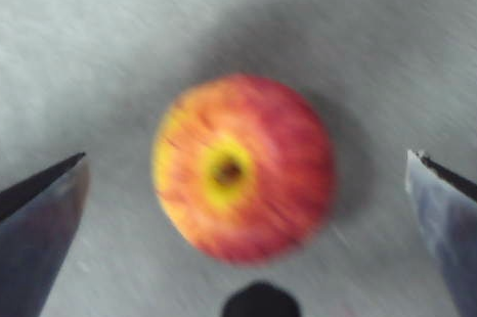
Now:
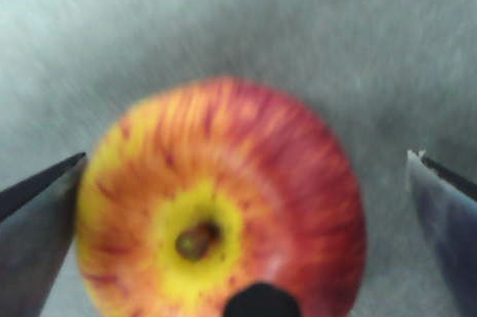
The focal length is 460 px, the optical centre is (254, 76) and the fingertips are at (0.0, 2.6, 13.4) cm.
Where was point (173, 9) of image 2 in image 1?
[210, 26]
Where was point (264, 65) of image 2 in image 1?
[279, 67]
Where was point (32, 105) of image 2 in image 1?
[116, 99]
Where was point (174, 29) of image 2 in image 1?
[212, 41]
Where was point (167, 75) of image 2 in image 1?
[209, 75]
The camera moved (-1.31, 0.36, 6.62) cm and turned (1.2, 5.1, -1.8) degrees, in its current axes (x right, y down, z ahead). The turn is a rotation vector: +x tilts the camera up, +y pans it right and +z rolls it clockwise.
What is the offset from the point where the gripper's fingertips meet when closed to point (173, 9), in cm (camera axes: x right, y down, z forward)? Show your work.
In image 1: (210, 26)
Lens distortion: small
Without the rotation = (210, 26) rotated by (-1.2, -5.1, 1.8) degrees = (170, 33)
Disparity in y = 33 − 9 = 24 px
Pixels from centre = 33 − 76 = -43 px
Depth = (focal length × move down − pixels from centre × move ahead) ÷ disparity = (460 × 0.36 − (-43) × 6.62) ÷ 24 = (165.6 − (-284.66)) ÷ 24 = 450.26 ÷ 24 = 18.8 cm
Right of the camera = (x − centre x) × depth ÷ focal length = (173 − 254) × 18.8 ÷ 460 = -3.3 cm
Down from the camera = (y − centre y) × depth ÷ focal length = (9 − 76) × 18.8 ÷ 460 = -2.7 cm
From the fingertips = (right, down, depth) − fingertips = (-3.3, -2.7, 18.8) − (0.0, 2.6, 13.4) = (-3.3, -5.3, 5.4) cm
If I closed now, would that point be between the fingertips? no
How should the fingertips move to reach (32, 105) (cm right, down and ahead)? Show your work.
In image 1: (116, 99)
Lens distortion: small
Without the rotation = (116, 99) rotated by (-1.2, -5.1, 1.8) degrees = (69, 104)
Disparity in x = 69 − 32 = 37 px
Pixels from centre = 69 − 254 = -185 px
Depth = (focal length × move right − pixels from centre × move ahead) ÷ disparity = (460 × (-1.31) − (-185) × 6.62) ÷ 37 = (-602.6 − (-1224.7)) ÷ 37 = 622.1 ÷ 37 = 16.8 cm
Right of the camera = (x − centre x) × depth ÷ focal length = (32 − 254) × 16.8 ÷ 460 = -8.1 cm
Down from the camera = (y − centre y) × depth ÷ focal length = (105 − 76) × 16.8 ÷ 460 = 1.1 cm
From the fingertips = (right, down, depth) − fingertips = (-8.1, 1.1, 16.8) − (0.0, 2.6, 13.4) = (-8.1, -1.5, 3.4) cm
If I closed now, would that point be between the fingertips? no
